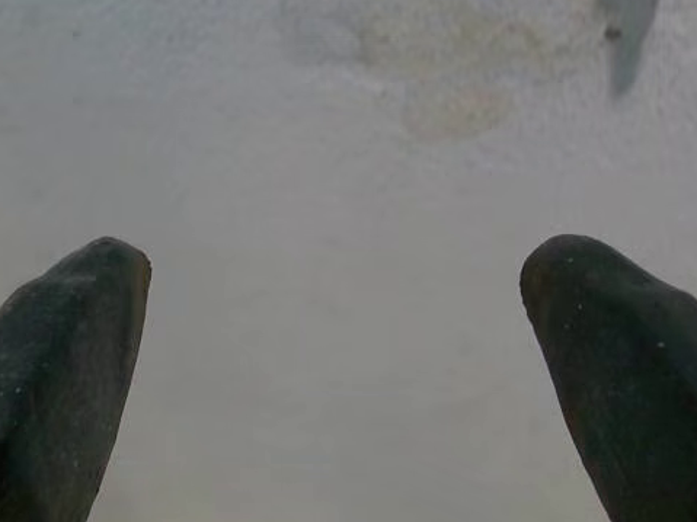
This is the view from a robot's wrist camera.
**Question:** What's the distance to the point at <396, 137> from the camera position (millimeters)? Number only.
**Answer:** 213

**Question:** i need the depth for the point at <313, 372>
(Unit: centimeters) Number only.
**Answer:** 28.6

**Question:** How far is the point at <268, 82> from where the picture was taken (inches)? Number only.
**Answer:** 8.2

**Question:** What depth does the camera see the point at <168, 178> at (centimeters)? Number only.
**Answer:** 24.0

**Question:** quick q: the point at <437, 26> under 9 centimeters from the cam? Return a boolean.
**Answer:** False

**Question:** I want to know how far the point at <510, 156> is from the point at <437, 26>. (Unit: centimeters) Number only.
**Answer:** 5.1

